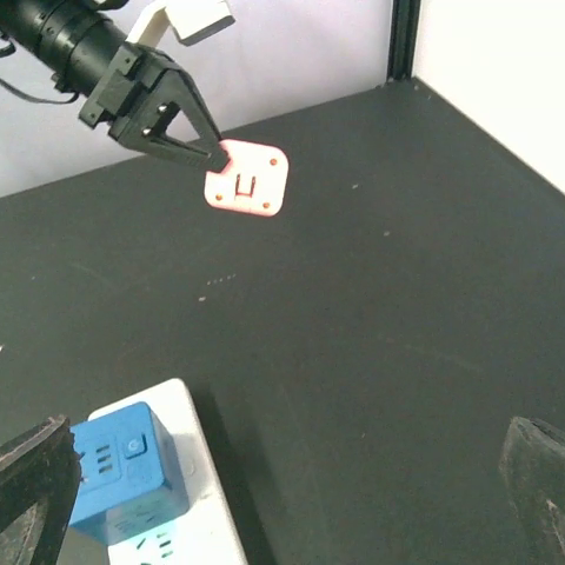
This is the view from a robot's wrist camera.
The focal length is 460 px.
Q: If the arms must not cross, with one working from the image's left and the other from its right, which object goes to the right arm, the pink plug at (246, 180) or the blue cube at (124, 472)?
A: The pink plug
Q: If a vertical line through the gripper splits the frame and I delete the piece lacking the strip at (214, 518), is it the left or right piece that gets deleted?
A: Right
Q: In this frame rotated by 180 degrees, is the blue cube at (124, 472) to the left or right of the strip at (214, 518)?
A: Right
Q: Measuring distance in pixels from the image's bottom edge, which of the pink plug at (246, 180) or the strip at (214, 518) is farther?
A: The pink plug
